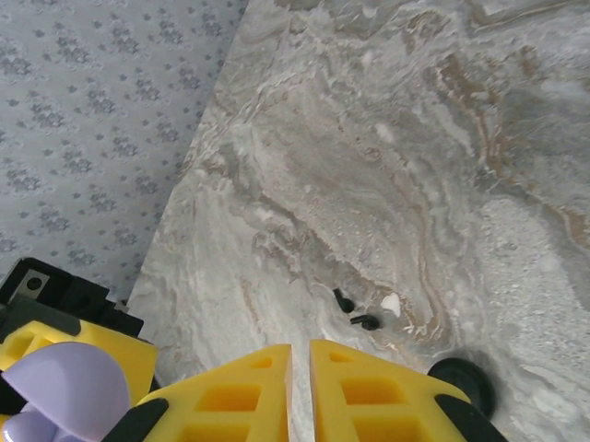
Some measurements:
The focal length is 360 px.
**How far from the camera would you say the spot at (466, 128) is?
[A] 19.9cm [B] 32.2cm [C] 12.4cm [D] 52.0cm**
B

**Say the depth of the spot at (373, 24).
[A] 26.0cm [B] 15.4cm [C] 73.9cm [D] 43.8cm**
D

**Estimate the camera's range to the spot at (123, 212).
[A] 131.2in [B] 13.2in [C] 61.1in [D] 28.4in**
D

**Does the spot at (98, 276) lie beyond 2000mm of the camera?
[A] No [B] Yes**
A

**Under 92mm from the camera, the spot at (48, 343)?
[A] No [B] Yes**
A

